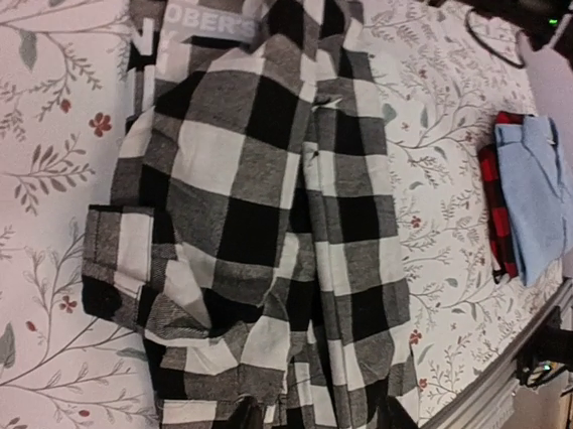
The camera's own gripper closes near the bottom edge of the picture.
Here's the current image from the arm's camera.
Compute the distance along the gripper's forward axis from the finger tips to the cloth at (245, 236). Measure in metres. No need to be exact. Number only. 0.13
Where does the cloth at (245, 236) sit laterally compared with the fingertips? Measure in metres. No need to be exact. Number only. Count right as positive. -0.05
